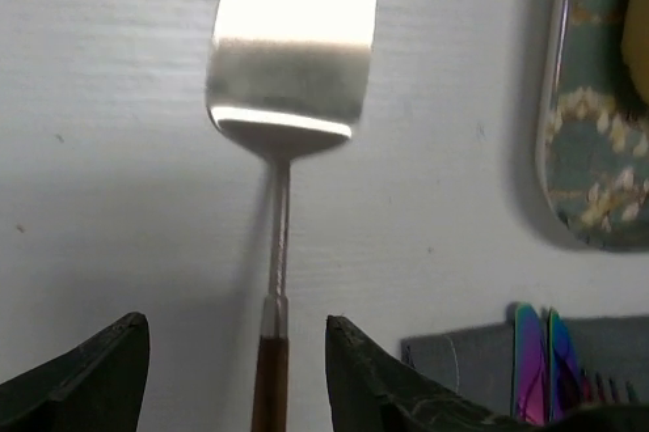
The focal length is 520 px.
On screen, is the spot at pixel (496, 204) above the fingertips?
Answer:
yep
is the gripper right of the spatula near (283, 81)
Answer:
nope
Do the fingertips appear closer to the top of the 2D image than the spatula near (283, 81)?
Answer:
nope
